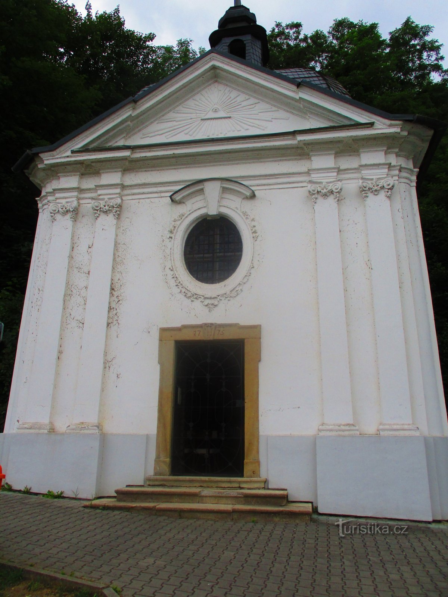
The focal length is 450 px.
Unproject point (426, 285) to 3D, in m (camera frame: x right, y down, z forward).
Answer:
(3.26, -0.21, 7.30)

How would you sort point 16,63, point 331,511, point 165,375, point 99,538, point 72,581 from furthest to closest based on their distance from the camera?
point 16,63
point 165,375
point 331,511
point 99,538
point 72,581

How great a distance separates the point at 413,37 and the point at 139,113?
17594mm

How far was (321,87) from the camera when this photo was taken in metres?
8.00

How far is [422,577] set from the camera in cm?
404

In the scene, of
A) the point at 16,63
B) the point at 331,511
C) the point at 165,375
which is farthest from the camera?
the point at 16,63

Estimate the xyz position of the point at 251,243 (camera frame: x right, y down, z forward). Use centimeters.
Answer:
(47, -94, 782)

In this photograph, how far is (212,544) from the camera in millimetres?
4848

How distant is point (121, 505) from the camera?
6352mm

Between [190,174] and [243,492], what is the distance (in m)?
5.54

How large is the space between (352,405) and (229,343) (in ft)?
7.07

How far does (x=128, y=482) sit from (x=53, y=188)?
5.54 meters

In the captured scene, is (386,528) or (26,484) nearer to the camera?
(386,528)

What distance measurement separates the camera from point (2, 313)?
416 inches

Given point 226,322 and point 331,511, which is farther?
point 226,322

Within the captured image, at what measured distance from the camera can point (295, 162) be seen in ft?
26.5

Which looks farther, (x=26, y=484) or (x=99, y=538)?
(x=26, y=484)

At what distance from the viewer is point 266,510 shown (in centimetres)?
589

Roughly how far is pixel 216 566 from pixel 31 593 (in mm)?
1587

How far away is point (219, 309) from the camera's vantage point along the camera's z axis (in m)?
7.64

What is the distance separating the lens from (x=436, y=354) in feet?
22.7

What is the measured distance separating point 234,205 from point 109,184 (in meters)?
2.42

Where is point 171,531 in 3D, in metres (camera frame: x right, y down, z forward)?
(-0.62, 2.74, 5.33)
